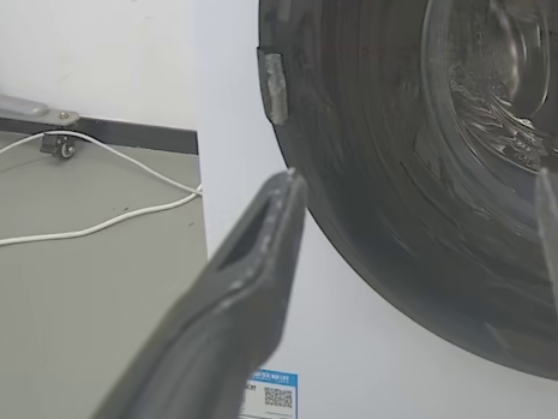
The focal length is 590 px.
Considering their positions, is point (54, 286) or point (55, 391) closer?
point (55, 391)

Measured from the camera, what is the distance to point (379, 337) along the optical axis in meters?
0.526

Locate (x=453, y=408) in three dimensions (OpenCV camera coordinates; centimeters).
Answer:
(16.4, 19.2, 56.1)

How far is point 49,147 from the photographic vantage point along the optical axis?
128.8cm

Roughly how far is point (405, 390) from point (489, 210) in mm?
227

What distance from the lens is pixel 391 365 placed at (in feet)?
1.785

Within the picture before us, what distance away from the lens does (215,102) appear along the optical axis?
425 mm

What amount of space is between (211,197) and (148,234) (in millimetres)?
592

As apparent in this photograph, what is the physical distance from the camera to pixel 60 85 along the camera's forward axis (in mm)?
1248

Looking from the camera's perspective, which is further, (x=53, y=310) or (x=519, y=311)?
(x=53, y=310)

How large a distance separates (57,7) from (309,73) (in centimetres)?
91.6

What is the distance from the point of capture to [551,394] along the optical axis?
20.45 inches

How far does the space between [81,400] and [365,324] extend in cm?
40.4

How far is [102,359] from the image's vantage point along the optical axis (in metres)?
0.831

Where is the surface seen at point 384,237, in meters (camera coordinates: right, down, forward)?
(0.074, 0.020, 0.422)

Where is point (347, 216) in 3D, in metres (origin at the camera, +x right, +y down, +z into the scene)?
(0.047, 0.005, 0.417)

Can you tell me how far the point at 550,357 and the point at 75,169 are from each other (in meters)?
1.014

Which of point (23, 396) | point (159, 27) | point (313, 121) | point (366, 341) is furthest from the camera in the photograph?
point (159, 27)

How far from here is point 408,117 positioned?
38.3cm

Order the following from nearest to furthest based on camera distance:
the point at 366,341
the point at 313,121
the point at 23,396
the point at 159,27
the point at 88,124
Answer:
the point at 313,121 < the point at 366,341 < the point at 23,396 < the point at 159,27 < the point at 88,124

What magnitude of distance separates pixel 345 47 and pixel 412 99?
0.058 m

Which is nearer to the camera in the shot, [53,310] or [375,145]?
[375,145]

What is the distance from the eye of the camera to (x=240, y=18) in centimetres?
38.0
